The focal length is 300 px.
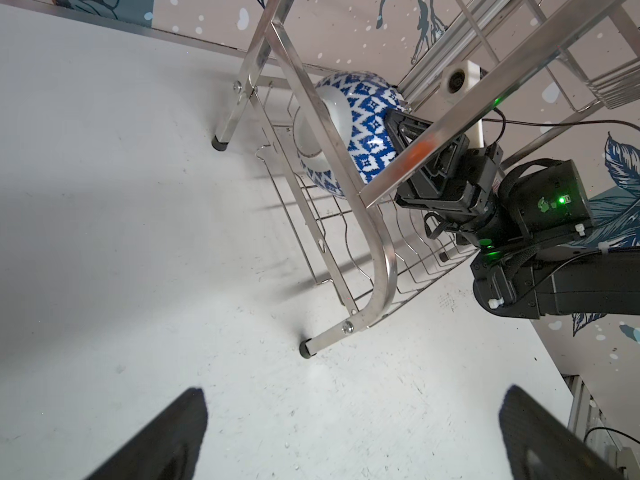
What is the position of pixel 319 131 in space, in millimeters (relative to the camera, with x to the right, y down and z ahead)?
(1, -74, 219)

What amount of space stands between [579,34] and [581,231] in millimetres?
219

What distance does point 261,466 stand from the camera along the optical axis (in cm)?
24.7

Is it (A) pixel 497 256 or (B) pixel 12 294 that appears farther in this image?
(A) pixel 497 256

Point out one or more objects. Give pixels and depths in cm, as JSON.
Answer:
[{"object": "blue triangle-patterned bowl", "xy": [365, 121], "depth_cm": 24.2}]

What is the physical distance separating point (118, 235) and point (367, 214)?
0.201 metres

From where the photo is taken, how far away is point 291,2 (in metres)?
0.226

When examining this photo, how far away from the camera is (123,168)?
11.21 inches

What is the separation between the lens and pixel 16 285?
21.8cm

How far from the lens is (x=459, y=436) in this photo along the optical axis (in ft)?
1.195

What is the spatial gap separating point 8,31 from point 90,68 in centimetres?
5.6

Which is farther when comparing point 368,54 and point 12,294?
point 368,54

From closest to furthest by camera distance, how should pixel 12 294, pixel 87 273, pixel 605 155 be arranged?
pixel 12 294, pixel 87 273, pixel 605 155

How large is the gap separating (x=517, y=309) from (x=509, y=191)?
0.118 m

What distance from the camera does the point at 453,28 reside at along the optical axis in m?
0.624

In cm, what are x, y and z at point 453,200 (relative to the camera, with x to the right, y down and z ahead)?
(11.5, -3.2, 24.9)

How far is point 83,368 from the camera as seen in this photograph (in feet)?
0.717

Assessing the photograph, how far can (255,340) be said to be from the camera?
0.930 ft
